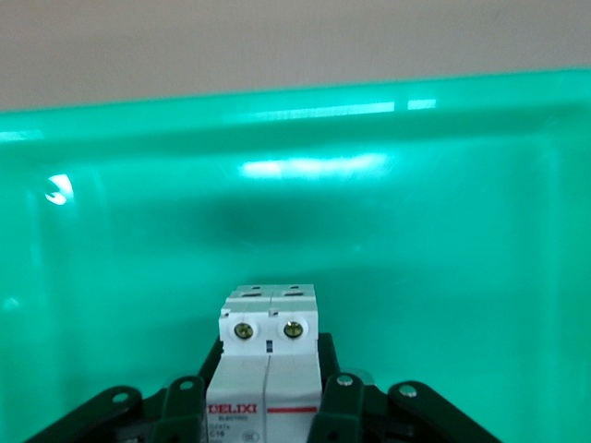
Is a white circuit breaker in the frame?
yes
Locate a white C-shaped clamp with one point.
white C-shaped clamp not visible
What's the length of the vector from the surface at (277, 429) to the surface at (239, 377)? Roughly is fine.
0.02 metres
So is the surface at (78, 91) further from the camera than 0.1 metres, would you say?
yes
